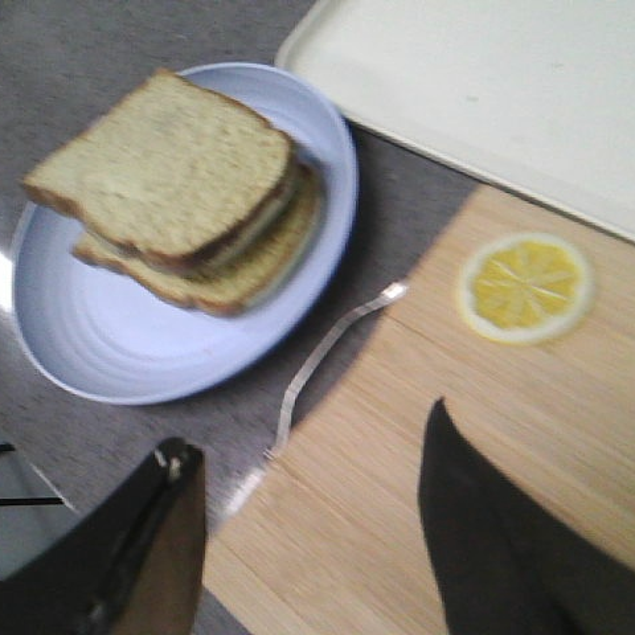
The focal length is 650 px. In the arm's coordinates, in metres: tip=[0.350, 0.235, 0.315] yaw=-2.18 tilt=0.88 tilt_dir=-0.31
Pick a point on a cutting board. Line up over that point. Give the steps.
Cutting board: pixel (599, 417)
Where the gripper would land: (462, 568)
Offset right in the image ~ 0.064 m
Offset up in the image ~ 0.055 m
Image right, in the arm's axes = (cos(yaw), sin(yaw)) = (cos(-2.18), sin(-2.18)) = (-0.572, -0.820)
Image up, in the arm's axes = (-sin(yaw), cos(yaw)) = (0.820, -0.572)
Move = offset right * image right + offset up * image up = 0.064 * (-0.572, -0.820) + 0.055 * (0.820, -0.572) = (0.008, -0.084) m
Goal = tip + move = (0.350, 0.235) + (0.008, -0.084) = (0.358, 0.151) m
Distance to move = sqrt(0.008**2 + (-0.084)**2) = 0.084 m
Lined up to begin with (within 0.02 m)? 0.084 >= 0.02, so no
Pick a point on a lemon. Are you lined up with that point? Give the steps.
Lemon: pixel (527, 285)
Where the gripper would land: (462, 568)
Offset right in the image ~ 0.046 m
Offset up in the image ~ 0.117 m
Image right, in the arm's axes = (cos(yaw), sin(yaw)) = (cos(-2.18), sin(-2.18)) = (-0.572, -0.820)
Image up, in the arm's axes = (-sin(yaw), cos(yaw)) = (0.820, -0.572)
Move = offset right * image right + offset up * image up = 0.046 * (-0.572, -0.820) + 0.117 * (0.820, -0.572) = (0.070, -0.105) m
Goal = tip + move = (0.350, 0.235) + (0.070, -0.105) = (0.420, 0.130) m
Distance to move = sqrt(0.070**2 + (-0.105)**2) = 0.126 m
Lined up (within 0.02 m)? 0.126 >= 0.02, so no
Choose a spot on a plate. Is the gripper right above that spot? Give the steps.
Plate: pixel (97, 334)
Where the gripper would land: (462, 568)
Offset right in the image ~ -0.203 m
Offset up in the image ~ 0.144 m
Image right, in the arm's axes = (cos(yaw), sin(yaw)) = (cos(-2.18), sin(-2.18)) = (-0.572, -0.820)
Image up, in the arm's axes = (-sin(yaw), cos(yaw)) = (0.820, -0.572)
Move = offset right * image right + offset up * image up = -0.203 * (-0.572, -0.820) + 0.144 * (0.820, -0.572) = (0.234, 0.084) m
Goal = tip + move = (0.350, 0.235) + (0.234, 0.084) = (0.584, 0.319) m
Distance to move = sqrt(0.234**2 + 0.084**2) = 0.249 m
Lined up (within 0.02 m)? 0.249 >= 0.02, so no
